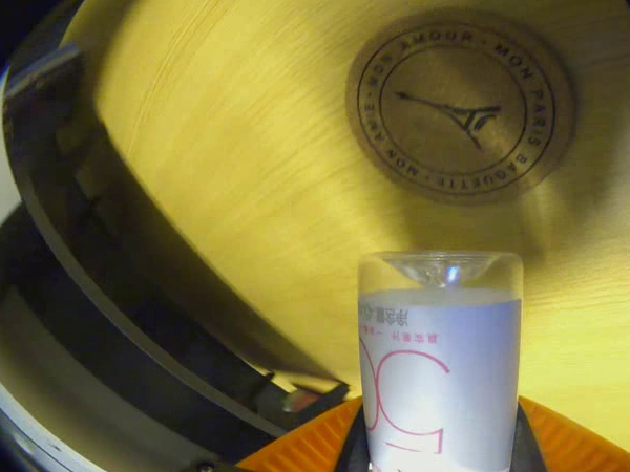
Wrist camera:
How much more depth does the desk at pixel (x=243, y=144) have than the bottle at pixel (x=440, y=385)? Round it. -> 4 in
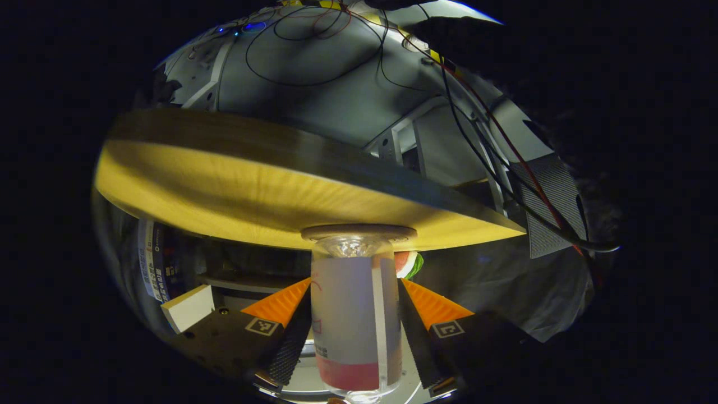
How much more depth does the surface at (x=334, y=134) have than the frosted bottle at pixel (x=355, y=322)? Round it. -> 27 in
